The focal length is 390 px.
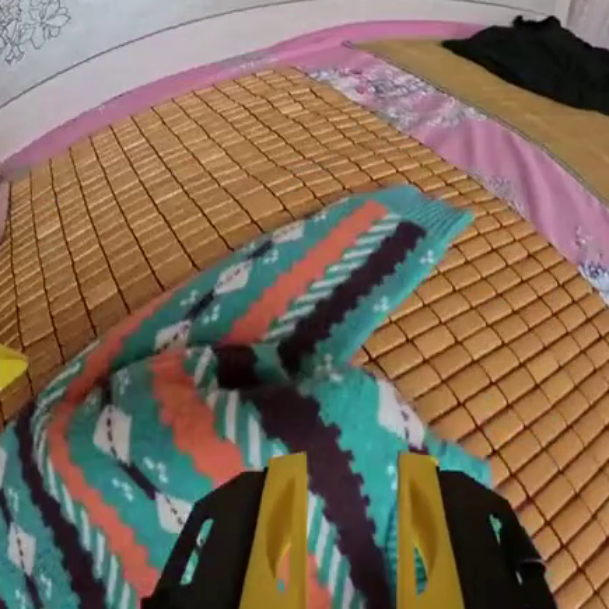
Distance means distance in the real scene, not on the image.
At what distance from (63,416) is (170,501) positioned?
8.4 centimetres

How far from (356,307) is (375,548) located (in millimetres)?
133

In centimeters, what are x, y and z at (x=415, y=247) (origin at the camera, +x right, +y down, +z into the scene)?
(7.2, -4.1, 26.2)

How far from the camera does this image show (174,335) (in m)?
0.222

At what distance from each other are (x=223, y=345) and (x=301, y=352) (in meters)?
0.043

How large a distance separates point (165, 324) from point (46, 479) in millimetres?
109

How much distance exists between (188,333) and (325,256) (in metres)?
0.096

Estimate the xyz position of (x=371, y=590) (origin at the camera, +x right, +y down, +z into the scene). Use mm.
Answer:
(28, 120, 134)

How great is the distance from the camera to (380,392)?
185mm

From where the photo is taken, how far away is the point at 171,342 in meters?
0.219

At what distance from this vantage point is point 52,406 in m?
0.199

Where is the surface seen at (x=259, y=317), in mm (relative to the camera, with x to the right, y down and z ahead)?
(-25, 7, 227)

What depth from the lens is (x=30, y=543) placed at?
155mm

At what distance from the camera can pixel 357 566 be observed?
0.141 meters

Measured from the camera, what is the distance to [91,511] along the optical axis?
162 mm

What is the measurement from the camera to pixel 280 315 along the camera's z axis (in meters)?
0.228

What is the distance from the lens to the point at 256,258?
0.834 ft
